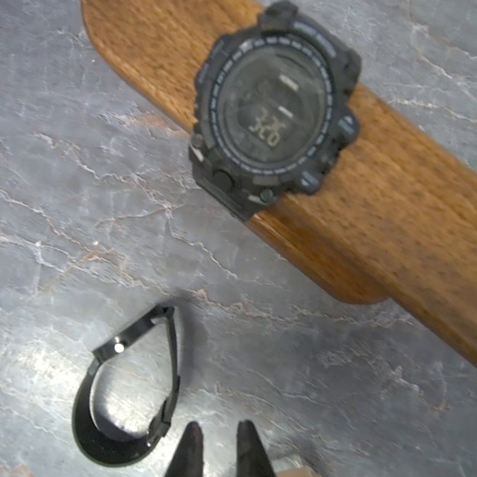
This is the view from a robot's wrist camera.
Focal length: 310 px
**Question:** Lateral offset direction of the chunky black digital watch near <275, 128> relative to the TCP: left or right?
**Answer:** The answer is right.

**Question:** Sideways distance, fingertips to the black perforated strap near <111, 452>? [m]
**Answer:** Around 0.057 m to the left.

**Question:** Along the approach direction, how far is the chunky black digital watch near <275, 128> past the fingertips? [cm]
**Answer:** 4.3 cm.

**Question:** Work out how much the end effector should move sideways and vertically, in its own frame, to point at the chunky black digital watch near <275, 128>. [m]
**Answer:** The gripper should go 0.017 m to the right and 0.080 m up.

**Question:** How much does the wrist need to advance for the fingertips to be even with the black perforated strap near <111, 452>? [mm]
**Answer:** Approximately 43 mm.

